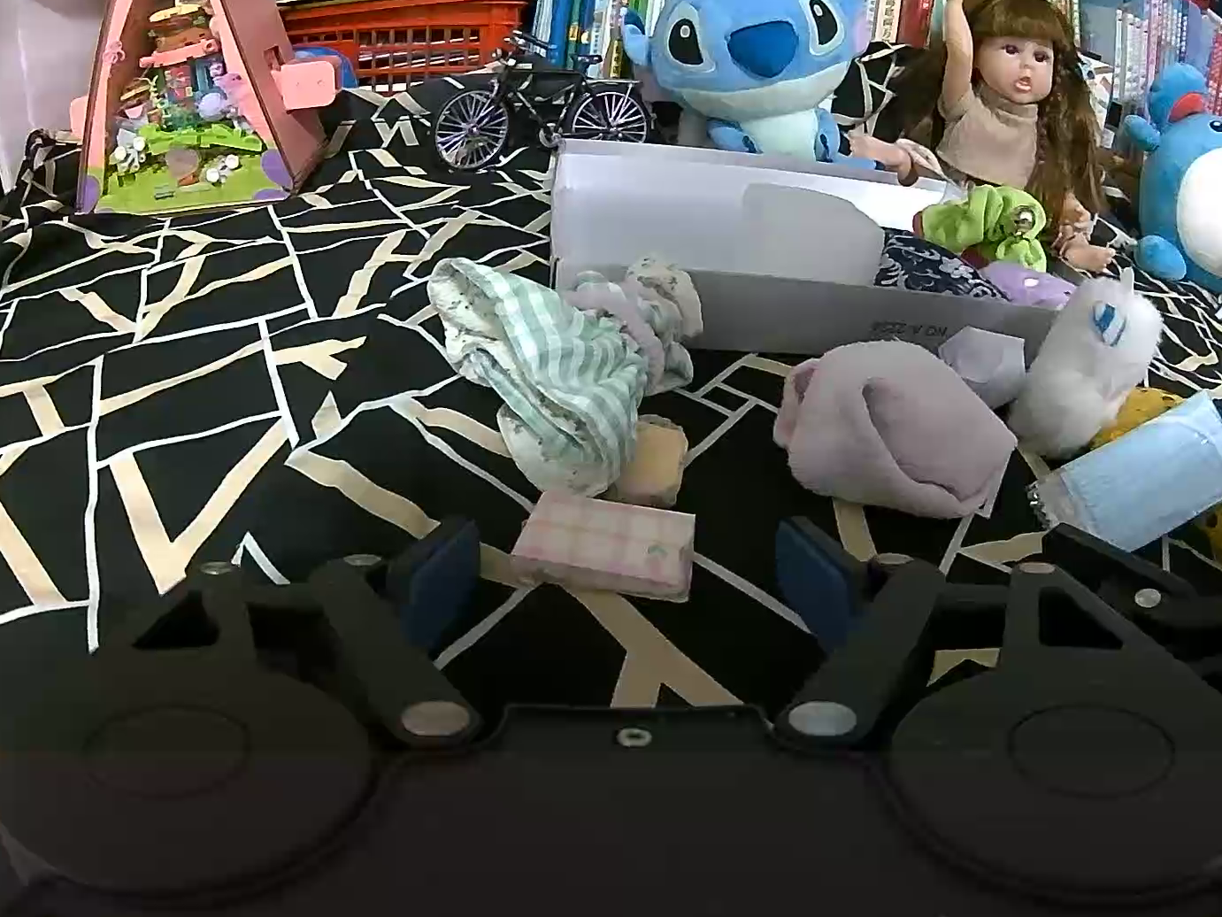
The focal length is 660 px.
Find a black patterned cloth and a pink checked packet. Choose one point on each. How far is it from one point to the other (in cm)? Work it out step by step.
Black patterned cloth: at (194, 340), depth ≈ 23.0 cm
Pink checked packet: at (603, 546), depth ≈ 15.3 cm
Difference in the image plane ≈ 18.3 cm
Depth difference = 23.0 - 15.3 = 7.7 cm
Distance = sqrt(difference in the image plane^2 + depth difference^2) = sqrt(18.3^2 + 7.7^2) = 19.9 cm
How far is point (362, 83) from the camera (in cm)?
47.4
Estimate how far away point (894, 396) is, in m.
0.17
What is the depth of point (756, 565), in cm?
16.8
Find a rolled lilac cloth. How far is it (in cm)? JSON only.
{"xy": [886, 429], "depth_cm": 17.4}
